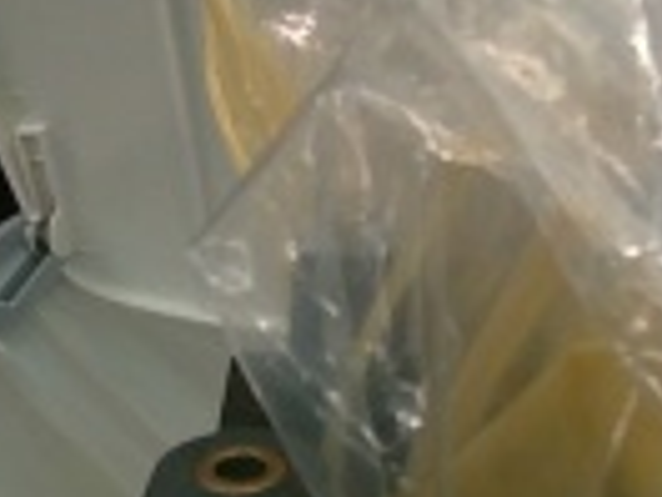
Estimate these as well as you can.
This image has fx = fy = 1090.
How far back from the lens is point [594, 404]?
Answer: Approximately 2.8 in.
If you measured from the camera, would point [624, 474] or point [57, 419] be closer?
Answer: Point [624, 474].
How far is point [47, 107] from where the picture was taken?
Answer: Approximately 10.1 in.
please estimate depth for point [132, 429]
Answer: Approximately 10.9 in.
